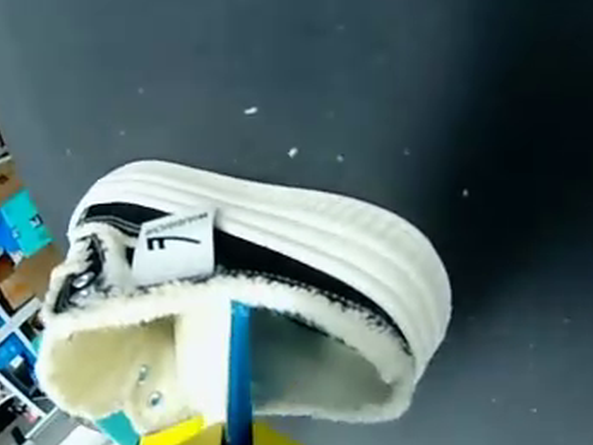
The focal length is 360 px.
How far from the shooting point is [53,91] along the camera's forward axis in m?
0.223

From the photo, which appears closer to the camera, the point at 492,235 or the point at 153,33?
the point at 492,235

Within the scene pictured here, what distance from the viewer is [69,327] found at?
0.367 feet

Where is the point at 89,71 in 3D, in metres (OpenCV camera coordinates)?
(-0.121, -0.101, 0.184)

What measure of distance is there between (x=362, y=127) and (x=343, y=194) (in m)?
0.030

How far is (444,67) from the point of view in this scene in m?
0.091

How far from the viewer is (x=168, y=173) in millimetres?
180

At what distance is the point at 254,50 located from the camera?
0.123m

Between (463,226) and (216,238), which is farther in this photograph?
(216,238)

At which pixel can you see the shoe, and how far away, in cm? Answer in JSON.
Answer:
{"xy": [311, 254], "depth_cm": 12.1}

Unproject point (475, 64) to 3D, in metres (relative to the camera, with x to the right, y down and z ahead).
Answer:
(0.051, -0.046, 0.085)

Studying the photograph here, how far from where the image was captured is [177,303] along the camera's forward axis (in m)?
0.117

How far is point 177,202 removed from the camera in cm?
15.8

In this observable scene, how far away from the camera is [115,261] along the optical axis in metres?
0.148

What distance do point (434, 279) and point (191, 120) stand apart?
4.99 inches

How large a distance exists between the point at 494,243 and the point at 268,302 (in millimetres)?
80

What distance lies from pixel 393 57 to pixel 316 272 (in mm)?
73

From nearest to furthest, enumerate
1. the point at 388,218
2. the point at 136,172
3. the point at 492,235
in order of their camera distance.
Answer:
the point at 492,235 < the point at 388,218 < the point at 136,172
